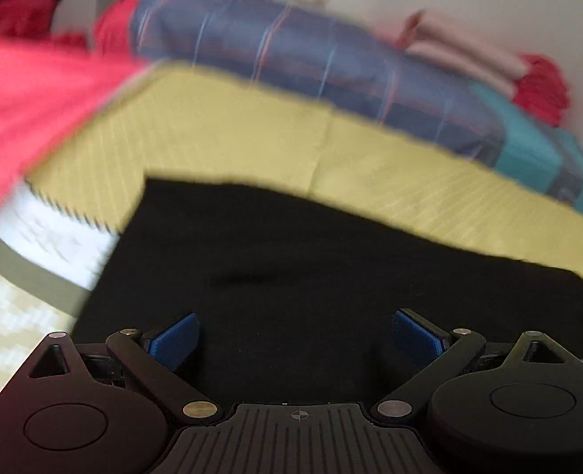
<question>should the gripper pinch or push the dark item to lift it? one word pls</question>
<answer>pinch</answer>
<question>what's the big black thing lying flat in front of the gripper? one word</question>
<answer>fabric</answer>
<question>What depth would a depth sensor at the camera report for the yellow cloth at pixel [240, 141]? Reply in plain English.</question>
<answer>30.4 centimeters.</answer>
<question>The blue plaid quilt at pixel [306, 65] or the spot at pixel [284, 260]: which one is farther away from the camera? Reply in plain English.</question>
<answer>Farther: the blue plaid quilt</answer>
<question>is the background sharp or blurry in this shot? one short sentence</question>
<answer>The background is blurry.</answer>
